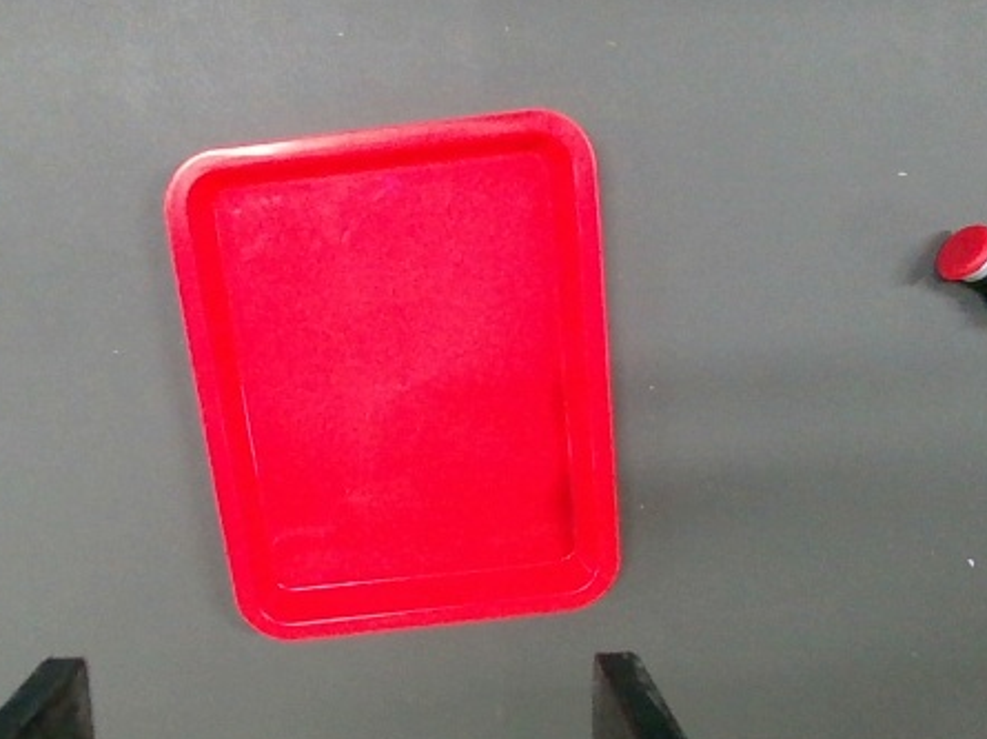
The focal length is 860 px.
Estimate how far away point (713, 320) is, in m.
0.57
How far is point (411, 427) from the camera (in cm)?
59.1
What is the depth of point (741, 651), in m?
0.64
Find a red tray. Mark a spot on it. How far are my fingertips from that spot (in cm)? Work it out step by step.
Where the fingertips would meet: pixel (345, 711), depth ≈ 16.4 cm
Red tray: pixel (198, 402), depth ≈ 56.0 cm
Ahead = object depth − fingertip depth = 56.0 − 16.4 = 39.6 cm
Right of the fingertips ≈ -12.0 cm
Down from the fingertips ≈ -5.2 cm
Straight-line distance = √(ahead² + right² + down²) = √(39.6² + (-12.0)² + (-5.2)²) = 41.7 cm
